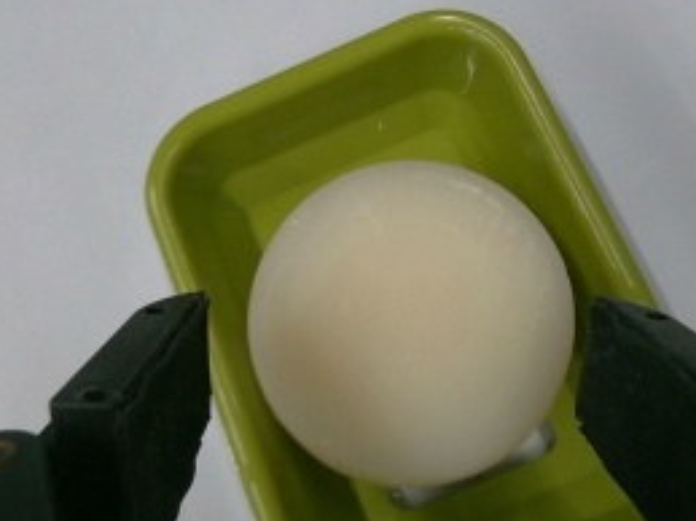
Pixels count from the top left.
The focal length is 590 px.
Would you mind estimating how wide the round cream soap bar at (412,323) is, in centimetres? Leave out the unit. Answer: 6.2
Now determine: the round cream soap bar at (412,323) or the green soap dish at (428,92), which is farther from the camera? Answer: green soap dish
